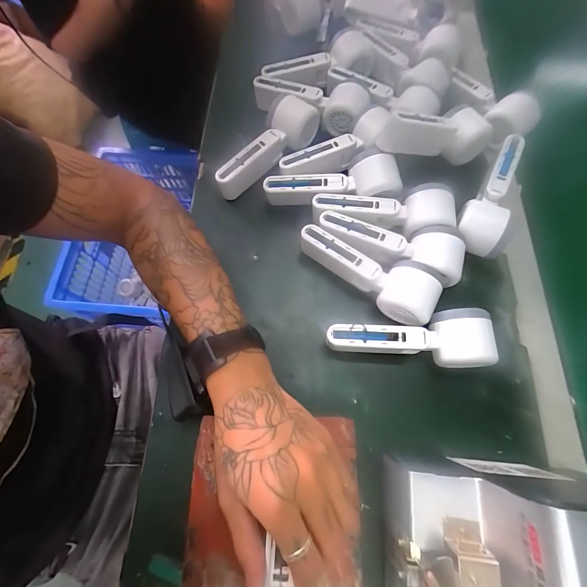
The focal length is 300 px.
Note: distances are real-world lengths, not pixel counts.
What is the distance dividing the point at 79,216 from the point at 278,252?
0.206 metres

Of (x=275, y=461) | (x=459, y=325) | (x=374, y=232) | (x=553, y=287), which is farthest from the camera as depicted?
(x=553, y=287)

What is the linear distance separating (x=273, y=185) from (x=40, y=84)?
3.978 feet

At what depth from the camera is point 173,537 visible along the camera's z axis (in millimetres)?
301

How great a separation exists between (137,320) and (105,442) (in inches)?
7.89

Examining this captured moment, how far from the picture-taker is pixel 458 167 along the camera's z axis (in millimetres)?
411

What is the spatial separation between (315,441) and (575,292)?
30.11 inches

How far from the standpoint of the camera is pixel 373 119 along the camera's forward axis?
37.1 centimetres

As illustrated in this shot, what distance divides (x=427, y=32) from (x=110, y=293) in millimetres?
942

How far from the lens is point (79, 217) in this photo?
270mm

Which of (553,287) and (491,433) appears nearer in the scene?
(491,433)

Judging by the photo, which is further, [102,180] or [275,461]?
[102,180]

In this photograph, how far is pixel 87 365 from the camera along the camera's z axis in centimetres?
39.4

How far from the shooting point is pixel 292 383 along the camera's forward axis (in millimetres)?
335

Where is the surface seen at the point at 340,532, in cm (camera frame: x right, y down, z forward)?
(3.3, 16.8, 21.5)

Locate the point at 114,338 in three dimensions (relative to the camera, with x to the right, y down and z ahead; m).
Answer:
(-0.281, 0.070, 0.476)

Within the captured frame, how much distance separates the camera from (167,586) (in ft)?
0.897

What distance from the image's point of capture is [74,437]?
366 millimetres

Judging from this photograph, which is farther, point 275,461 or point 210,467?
point 210,467

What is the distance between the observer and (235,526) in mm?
220

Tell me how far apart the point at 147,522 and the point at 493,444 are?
0.357 metres

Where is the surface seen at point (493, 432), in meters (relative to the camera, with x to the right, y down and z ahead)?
(0.206, 0.144, 0.314)

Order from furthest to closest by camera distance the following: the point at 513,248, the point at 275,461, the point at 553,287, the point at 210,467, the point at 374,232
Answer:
the point at 553,287 > the point at 513,248 > the point at 374,232 > the point at 210,467 > the point at 275,461
